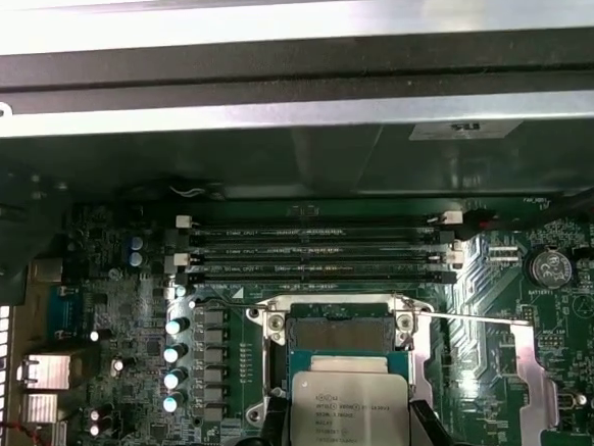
Which of these is closer to the viewer: point (x=282, y=105) or point (x=185, y=324)?
Answer:
Point (x=282, y=105)
Using depth, how far is point (x=121, y=199) from point (x=228, y=333)? No need to be exact.
Answer:
4 inches
Length of the straight line joining point (x=282, y=105) and point (x=191, y=443)? No need to be exact.
Answer:
8 inches
How far does point (x=61, y=404) sit from point (x=176, y=232)? No need to be exact.
Answer:
4 inches
Depth to point (x=61, y=404), please. No need to be exact.
Answer:
8 inches
